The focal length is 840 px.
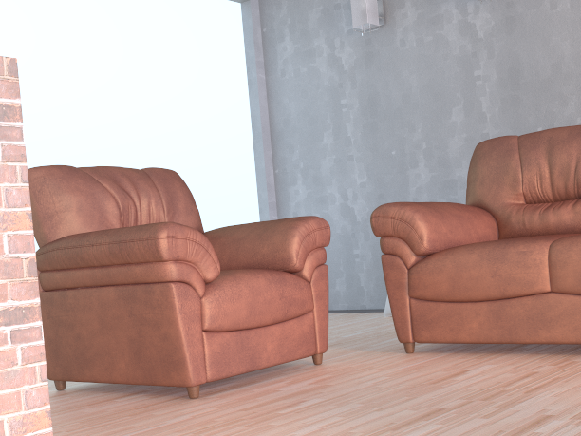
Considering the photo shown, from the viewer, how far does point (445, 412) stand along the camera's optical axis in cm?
232

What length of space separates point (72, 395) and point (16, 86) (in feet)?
4.77

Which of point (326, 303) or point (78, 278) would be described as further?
point (326, 303)

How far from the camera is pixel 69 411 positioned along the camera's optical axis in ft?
9.64

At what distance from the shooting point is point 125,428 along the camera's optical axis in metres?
2.54

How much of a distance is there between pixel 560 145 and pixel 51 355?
2.41m

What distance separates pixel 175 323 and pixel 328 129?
3314 mm

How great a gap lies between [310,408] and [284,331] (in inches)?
29.5

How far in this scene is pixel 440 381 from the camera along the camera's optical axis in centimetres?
283

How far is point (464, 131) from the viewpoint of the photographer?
529 cm

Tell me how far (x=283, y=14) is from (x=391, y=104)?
1181mm

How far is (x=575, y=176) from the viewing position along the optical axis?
375cm

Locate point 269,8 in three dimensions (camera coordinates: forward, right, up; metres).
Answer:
(6.33, -0.15, 1.54)

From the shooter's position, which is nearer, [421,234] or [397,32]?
[421,234]

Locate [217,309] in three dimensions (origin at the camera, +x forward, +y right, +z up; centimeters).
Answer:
(301, -26, -33)

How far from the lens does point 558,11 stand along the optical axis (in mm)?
4865

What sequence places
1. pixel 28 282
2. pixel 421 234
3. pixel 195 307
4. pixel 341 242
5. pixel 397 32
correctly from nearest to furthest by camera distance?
pixel 28 282
pixel 195 307
pixel 421 234
pixel 397 32
pixel 341 242

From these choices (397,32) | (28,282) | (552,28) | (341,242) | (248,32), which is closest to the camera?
(28,282)

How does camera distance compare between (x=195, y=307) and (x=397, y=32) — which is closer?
(x=195, y=307)

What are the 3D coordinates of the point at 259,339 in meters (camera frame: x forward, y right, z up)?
(3.19, -0.12, -0.46)

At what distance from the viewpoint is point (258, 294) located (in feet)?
10.4

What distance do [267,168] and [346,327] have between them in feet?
5.85

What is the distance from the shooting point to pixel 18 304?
222cm
